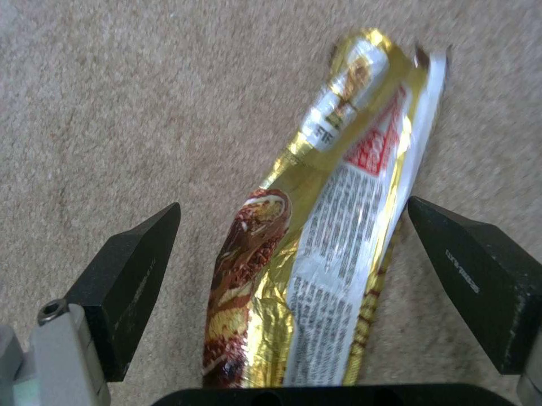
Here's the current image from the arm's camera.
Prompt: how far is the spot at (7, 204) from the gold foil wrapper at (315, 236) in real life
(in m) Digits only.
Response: 0.19

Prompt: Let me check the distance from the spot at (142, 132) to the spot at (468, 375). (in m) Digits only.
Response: 0.19

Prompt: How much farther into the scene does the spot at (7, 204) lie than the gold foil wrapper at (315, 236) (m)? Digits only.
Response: 0.04

